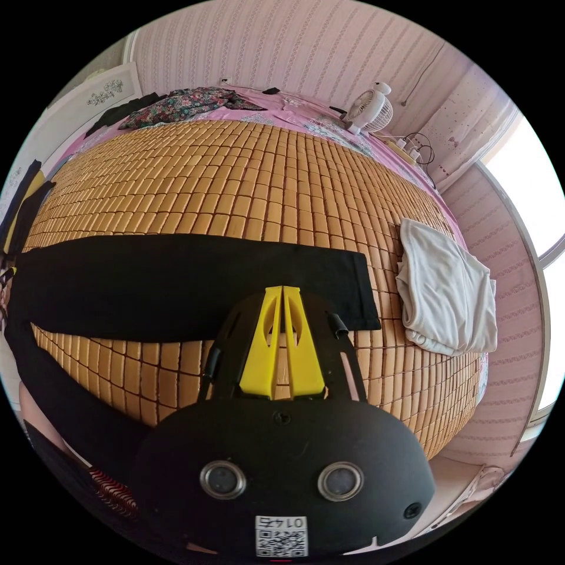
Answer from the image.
<question>Where along the depth axis is the point at 209,258, counting from the camera? Tell me briefly.</question>
<answer>About 0.183 m.</answer>
<question>Which lies at a shorter distance from the camera: the point at 381,239 or the point at 190,288? Tell me briefly.</question>
<answer>The point at 190,288, by the look of it.</answer>
<question>Depth of the point at 404,202 from the viewer? Tell me briefly.</question>
<answer>I'd estimate 0.346 m.</answer>
<question>In this picture, how far from the camera is the point at 179,229? Tell me briefly.</question>
<answer>Maybe 0.189 m.</answer>
<question>which one closer to camera, the point at 384,178 or the point at 155,332? Tell me briefly.</question>
<answer>The point at 155,332 is closest.</answer>
<question>Determine the distance from the point at 179,229 to the point at 384,178. Tell me briefly.</question>
<answer>Estimated: 0.533 m.</answer>
